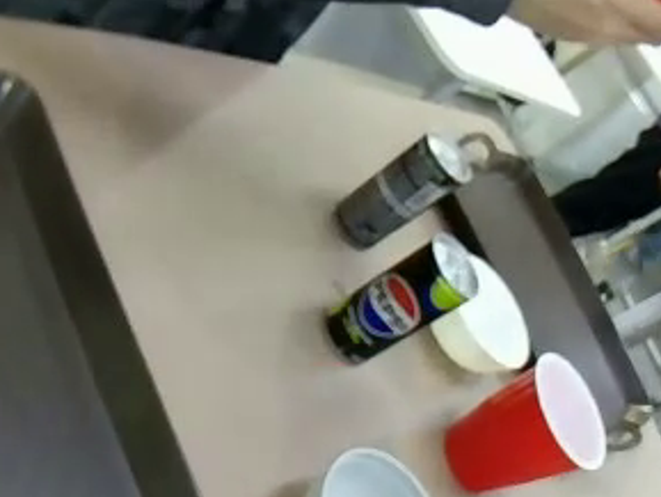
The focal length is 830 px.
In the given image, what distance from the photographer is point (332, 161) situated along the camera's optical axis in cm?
85.4

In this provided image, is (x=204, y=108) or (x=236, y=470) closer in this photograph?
(x=236, y=470)

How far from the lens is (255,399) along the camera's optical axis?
58.1cm

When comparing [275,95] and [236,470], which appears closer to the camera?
[236,470]

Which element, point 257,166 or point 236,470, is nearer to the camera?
point 236,470

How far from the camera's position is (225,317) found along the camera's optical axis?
0.598m

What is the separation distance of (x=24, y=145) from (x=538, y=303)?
0.689 metres

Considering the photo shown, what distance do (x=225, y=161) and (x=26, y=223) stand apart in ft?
0.830

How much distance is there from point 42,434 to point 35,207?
138mm

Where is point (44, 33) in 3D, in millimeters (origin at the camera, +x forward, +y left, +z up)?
(565, 202, 160)

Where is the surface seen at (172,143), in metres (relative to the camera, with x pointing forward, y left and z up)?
(0.640, 0.122, 0.084)

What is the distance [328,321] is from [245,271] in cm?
9.0

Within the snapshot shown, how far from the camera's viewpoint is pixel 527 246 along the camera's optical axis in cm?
104.5

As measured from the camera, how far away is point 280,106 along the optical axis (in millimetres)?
828

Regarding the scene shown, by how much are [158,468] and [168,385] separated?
0.083 meters

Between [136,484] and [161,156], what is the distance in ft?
0.897

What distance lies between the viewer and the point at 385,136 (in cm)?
100.0

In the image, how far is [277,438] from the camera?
1.912ft

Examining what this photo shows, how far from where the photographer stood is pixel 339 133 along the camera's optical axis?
894 millimetres

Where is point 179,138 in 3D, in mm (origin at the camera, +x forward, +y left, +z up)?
(650, 118, 89)

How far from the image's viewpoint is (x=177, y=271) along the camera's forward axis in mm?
575
